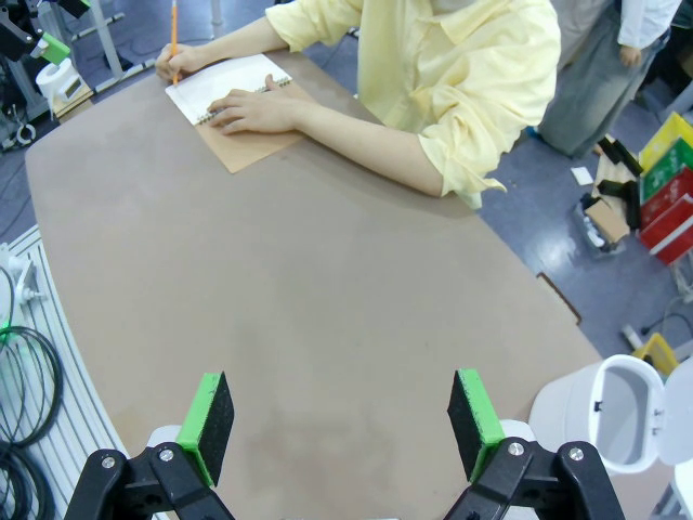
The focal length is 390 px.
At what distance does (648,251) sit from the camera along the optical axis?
68.32 inches

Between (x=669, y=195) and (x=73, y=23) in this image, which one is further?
(x=73, y=23)

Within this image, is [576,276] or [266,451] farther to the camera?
[576,276]

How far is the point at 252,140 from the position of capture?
0.607 meters

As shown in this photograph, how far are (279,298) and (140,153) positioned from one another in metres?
0.360

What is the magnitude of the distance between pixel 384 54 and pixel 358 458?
68.2 centimetres

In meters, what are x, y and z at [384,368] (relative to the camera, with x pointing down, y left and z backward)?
(0.121, -0.047, -0.470)

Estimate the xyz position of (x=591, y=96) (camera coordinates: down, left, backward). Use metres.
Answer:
(-0.832, -1.177, -1.500)

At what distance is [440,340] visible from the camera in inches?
19.41

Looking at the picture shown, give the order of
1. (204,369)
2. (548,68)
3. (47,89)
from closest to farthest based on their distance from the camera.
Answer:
(204,369) < (548,68) < (47,89)

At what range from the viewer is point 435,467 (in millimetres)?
422

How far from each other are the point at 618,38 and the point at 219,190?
1548mm

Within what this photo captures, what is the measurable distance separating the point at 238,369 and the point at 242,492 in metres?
0.148

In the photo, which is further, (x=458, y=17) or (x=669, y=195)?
(x=669, y=195)

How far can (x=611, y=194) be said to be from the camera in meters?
1.825

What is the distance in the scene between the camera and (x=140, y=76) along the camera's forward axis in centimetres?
198.6

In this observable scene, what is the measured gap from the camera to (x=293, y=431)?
16.83 inches

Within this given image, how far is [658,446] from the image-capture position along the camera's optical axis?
312mm

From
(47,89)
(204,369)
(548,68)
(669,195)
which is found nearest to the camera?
(204,369)

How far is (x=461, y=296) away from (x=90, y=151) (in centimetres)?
66.4

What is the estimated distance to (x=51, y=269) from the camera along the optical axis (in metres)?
0.474

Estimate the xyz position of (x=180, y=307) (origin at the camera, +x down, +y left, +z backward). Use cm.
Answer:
(4.8, 21.5, -47.7)

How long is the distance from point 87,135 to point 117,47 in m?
2.333
